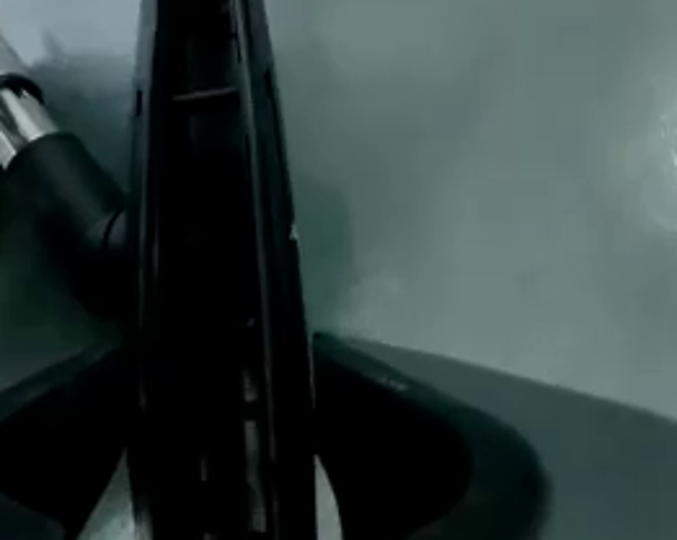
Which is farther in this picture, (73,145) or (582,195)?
(582,195)

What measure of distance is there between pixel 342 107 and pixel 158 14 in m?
0.103

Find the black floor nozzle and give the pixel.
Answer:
(220,231)

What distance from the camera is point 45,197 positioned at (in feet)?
0.413

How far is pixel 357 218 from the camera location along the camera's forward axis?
175mm

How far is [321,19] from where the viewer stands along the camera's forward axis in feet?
0.596

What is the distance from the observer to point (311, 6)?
0.182 meters

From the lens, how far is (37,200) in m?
0.127

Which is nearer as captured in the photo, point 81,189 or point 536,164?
point 81,189

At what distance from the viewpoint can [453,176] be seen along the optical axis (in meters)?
0.179

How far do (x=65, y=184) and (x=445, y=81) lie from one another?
183 millimetres

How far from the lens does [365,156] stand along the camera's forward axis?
0.177m

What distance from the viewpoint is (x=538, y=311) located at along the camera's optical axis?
0.176 meters

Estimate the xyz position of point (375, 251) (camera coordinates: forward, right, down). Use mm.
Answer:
(174, 16, -8)

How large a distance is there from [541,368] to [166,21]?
0.199 m

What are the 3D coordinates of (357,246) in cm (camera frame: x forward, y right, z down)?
(17.4, 0.8, -1.0)

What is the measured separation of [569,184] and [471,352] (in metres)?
0.090
